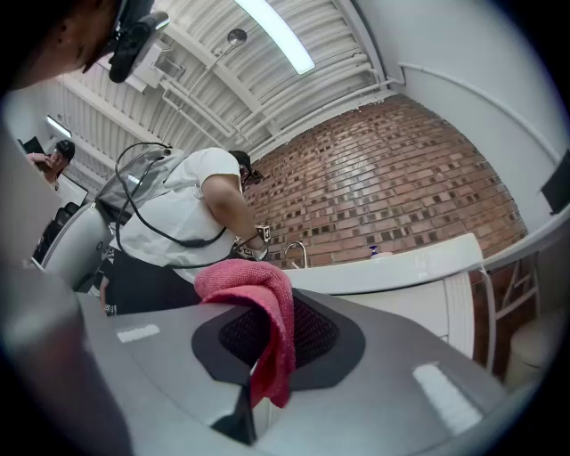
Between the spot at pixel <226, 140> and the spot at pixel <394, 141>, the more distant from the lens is the spot at pixel <226, 140>.
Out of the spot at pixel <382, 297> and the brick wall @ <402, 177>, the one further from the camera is the brick wall @ <402, 177>.
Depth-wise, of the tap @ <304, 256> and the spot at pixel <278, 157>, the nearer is the tap @ <304, 256>.
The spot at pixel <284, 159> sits 1.53 m from the camera.
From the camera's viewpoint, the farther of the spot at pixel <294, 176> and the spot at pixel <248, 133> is the spot at pixel <248, 133>.
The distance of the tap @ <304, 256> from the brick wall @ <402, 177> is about 0.81 m.
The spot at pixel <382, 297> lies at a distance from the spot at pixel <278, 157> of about 1.80 m.
